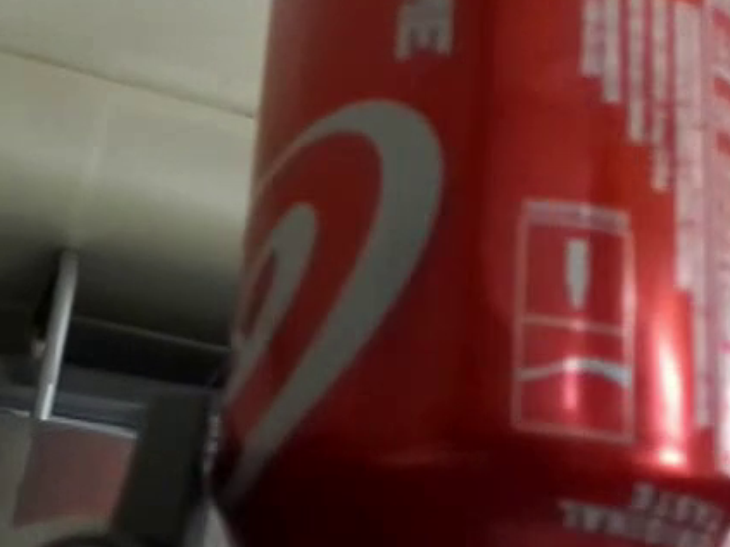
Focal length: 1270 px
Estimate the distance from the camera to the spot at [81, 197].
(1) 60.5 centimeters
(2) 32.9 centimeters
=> 2
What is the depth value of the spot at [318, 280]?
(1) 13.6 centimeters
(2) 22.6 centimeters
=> 1
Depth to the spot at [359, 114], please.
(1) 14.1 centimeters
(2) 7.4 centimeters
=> 1
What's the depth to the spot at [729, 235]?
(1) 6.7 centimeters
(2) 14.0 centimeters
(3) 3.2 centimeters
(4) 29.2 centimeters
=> 2
